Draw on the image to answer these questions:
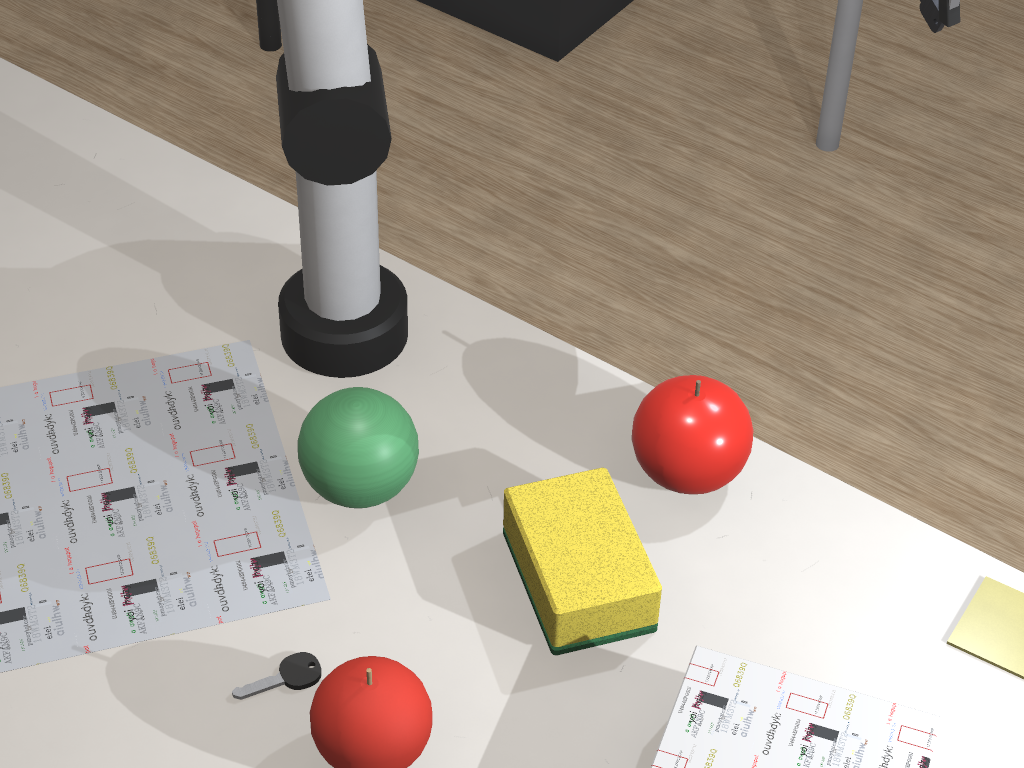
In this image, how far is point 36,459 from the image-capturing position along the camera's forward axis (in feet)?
3.75

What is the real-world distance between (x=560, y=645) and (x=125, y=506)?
0.26 metres

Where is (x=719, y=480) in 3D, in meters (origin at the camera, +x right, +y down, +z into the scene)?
(0.114, 0.053, 1.106)

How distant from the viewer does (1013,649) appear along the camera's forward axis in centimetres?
105.8

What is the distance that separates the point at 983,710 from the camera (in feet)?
3.39

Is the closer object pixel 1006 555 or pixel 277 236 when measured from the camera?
pixel 277 236

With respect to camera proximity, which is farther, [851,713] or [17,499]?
[17,499]

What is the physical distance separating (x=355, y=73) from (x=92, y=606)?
0.31m

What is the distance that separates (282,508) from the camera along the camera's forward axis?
1121 millimetres

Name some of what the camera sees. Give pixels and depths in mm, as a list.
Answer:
- ball (358, 447): 1076 mm

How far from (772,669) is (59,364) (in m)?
0.47

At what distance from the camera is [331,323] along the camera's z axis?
117.9 cm

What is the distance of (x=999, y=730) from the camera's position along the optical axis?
102.3 centimetres

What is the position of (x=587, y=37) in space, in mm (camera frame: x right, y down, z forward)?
(96, -442, 2574)

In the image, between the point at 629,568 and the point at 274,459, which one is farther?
the point at 274,459

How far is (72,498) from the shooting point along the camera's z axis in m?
1.12

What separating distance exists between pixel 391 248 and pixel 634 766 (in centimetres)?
133.7

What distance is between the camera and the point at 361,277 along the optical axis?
3.816 feet
